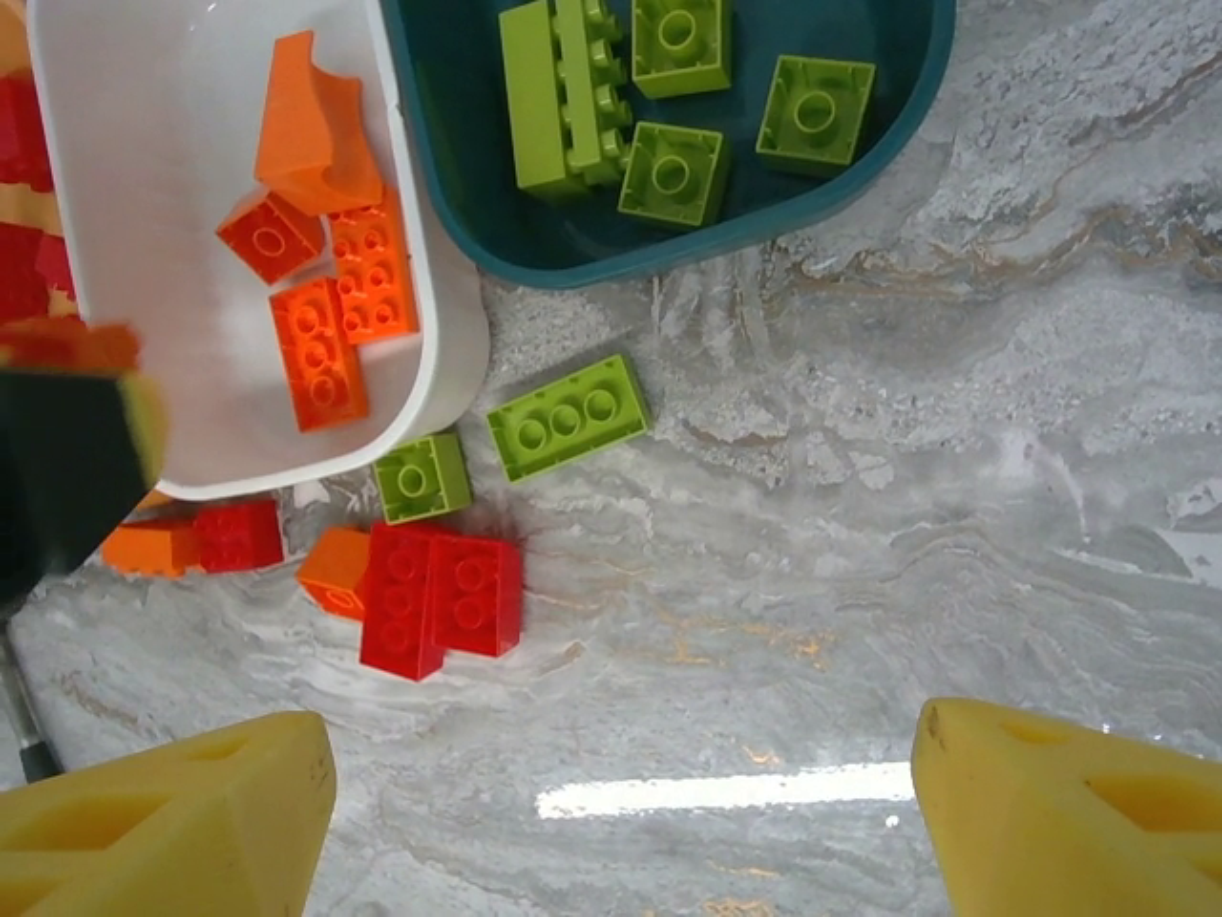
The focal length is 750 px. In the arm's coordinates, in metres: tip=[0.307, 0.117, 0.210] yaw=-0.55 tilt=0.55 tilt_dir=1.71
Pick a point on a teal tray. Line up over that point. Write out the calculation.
Teal tray: pixel (898, 46)
Going straight down, the gripper lands at: (813, 539)
Error right in the picture ≈ 0.033 m
Error up in the picture ≈ 0.164 m
Picture right, in the arm's axes = (cos(yaw), sin(yaw)) = (cos(-0.55), sin(-0.55)) = (0.853, -0.523)
Picture up, in the arm's axes = (-sin(yaw), cos(yaw)) = (0.523, 0.853)
Move = error right * picture right + error up * picture up = 0.033 * (0.853, -0.523) + 0.164 * (0.523, 0.853) = (0.114, 0.123) m
New position = tip + move = (0.307, 0.117) + (0.114, 0.123) = (0.421, 0.240) m
Length of the move = sqrt(0.114^2 + 0.123^2) = 0.168 m
Lined up before the move (within 0.02 m)? 0.168 >= 0.02, so no
